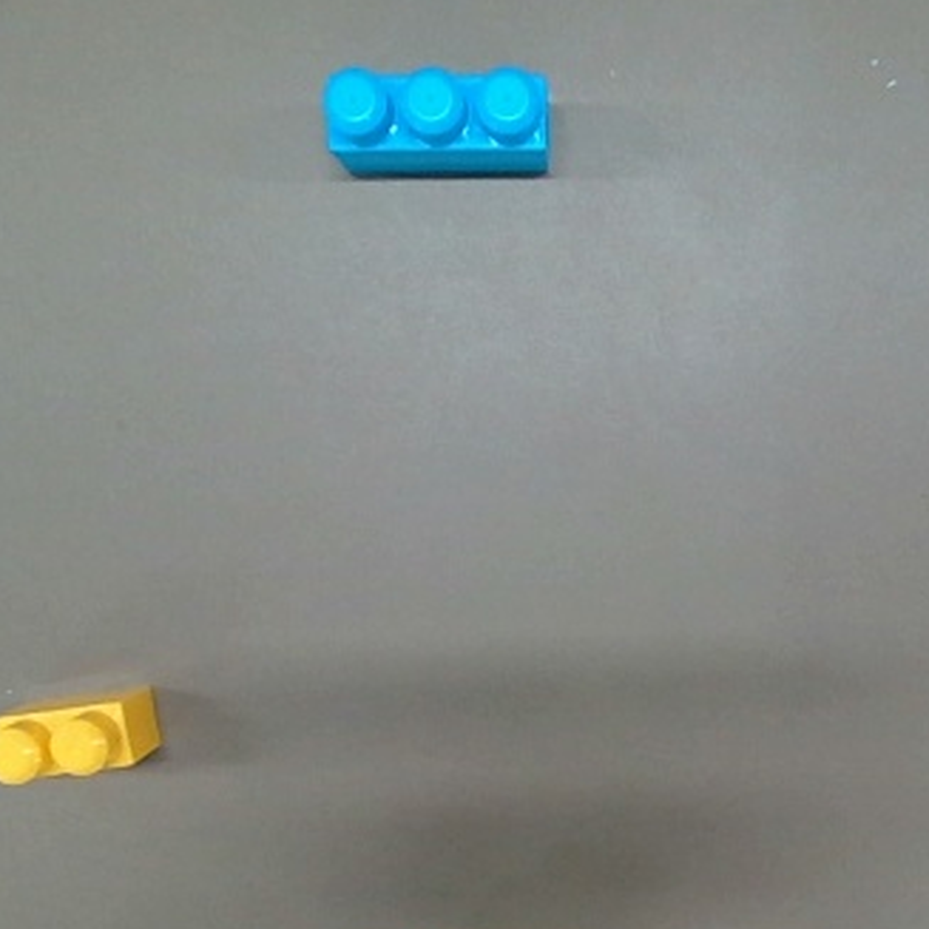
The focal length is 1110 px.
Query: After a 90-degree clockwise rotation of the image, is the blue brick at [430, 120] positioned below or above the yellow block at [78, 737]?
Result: below
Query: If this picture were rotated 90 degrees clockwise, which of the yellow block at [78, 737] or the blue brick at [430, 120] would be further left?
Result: the yellow block
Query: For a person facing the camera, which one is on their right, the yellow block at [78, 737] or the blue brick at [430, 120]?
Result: the yellow block
